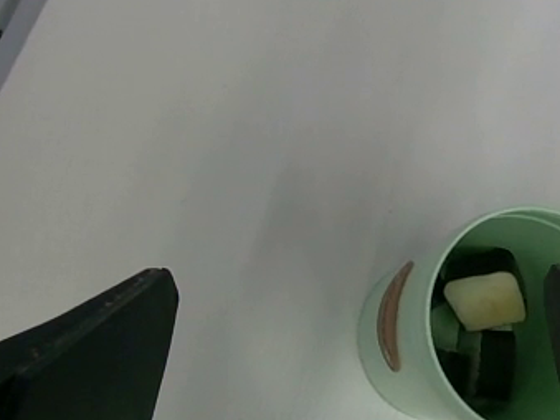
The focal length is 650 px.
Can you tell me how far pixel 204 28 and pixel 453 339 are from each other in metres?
0.270

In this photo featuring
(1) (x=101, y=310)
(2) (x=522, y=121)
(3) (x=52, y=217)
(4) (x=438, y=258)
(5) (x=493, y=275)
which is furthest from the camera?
(2) (x=522, y=121)

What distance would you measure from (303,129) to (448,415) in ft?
0.722

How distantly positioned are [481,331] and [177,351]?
185 mm

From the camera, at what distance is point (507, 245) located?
1.117 feet

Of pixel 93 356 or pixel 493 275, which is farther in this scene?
pixel 493 275

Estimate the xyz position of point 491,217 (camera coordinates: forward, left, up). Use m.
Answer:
(0.282, -0.095, -0.003)

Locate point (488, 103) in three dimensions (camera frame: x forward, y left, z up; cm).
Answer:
(46.0, -15.3, 7.8)

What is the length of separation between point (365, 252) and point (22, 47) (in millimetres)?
269

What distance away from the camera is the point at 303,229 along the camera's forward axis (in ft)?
1.411

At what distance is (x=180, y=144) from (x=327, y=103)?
10.5cm

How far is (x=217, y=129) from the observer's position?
0.442m

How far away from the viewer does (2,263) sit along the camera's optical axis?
16.30 inches

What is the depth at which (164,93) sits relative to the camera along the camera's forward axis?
1.464 ft

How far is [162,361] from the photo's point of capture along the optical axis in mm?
148

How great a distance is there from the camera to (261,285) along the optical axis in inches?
16.52

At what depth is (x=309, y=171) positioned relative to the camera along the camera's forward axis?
0.440m

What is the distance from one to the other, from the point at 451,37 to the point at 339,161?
0.133 meters

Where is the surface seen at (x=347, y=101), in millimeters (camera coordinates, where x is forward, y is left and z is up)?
(453, -48, 76)

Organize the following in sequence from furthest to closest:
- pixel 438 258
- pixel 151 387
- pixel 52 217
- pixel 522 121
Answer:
pixel 522 121 → pixel 52 217 → pixel 438 258 → pixel 151 387

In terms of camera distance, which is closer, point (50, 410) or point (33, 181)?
point (50, 410)

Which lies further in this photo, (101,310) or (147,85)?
(147,85)

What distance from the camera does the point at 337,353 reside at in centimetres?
41.2
